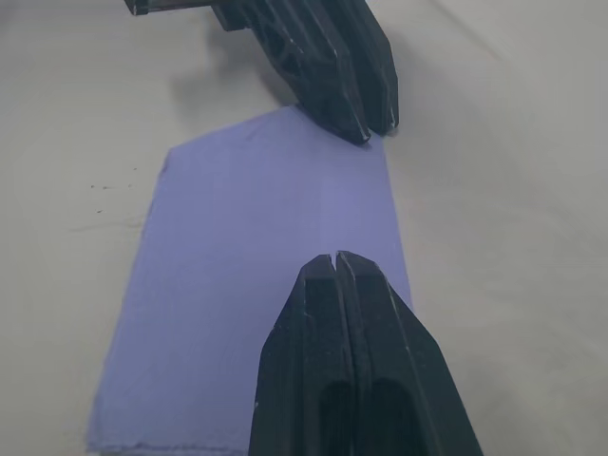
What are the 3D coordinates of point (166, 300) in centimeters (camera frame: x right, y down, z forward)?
(-3.7, 2.1, 10.1)

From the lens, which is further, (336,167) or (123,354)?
(336,167)

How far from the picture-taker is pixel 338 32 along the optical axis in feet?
0.42

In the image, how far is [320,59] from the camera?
0.12 metres

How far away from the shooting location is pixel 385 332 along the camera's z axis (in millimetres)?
64

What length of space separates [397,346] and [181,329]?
0.06m

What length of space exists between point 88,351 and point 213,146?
7.8cm

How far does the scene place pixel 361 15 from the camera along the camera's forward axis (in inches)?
4.95

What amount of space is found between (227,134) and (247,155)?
0.01 m

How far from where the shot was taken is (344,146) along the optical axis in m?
0.14

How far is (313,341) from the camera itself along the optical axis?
6.2 cm

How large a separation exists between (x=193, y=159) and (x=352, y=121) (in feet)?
0.19

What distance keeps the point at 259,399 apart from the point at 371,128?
0.11 m

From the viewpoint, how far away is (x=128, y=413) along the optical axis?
0.272ft

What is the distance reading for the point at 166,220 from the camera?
11.8cm

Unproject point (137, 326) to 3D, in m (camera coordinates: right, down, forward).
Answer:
(-0.044, 0.026, 0.097)

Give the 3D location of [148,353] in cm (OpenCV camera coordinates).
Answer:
(-3.9, 3.2, 9.2)

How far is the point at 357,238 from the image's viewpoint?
0.374 feet

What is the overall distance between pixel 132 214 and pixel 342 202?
0.231 feet

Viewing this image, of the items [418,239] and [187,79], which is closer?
[418,239]

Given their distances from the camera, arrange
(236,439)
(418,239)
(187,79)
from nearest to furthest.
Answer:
(236,439), (418,239), (187,79)

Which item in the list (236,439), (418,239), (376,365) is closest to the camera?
(376,365)
